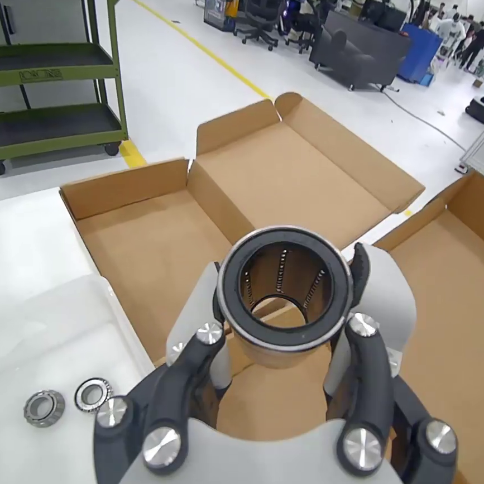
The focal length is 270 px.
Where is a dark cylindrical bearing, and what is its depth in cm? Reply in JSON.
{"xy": [291, 264], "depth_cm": 11.9}
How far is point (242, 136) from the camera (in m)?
0.51
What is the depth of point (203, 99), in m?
1.93
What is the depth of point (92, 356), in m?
0.32
